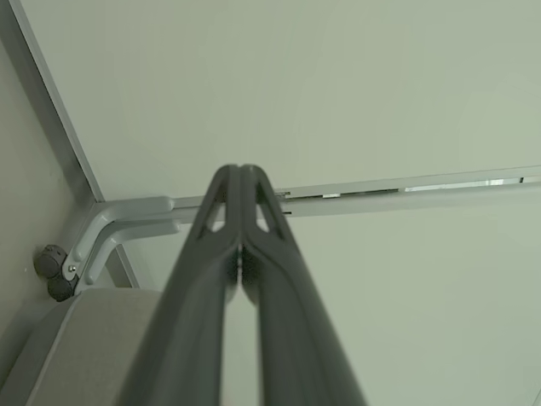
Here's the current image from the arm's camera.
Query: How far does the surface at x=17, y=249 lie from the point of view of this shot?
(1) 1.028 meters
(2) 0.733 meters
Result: (2) 0.733 meters
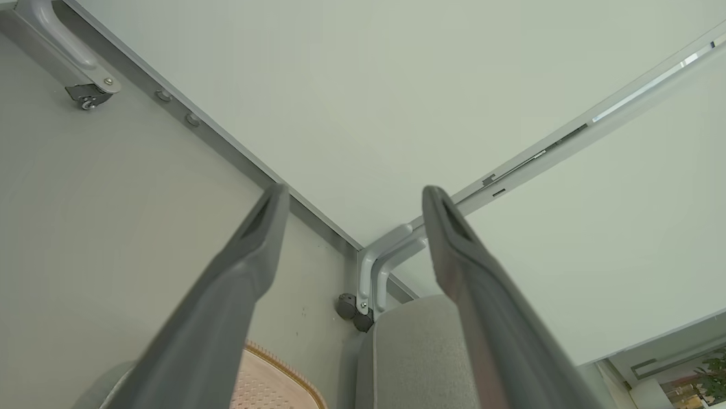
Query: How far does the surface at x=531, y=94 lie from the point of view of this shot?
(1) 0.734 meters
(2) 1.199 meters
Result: (1) 0.734 meters
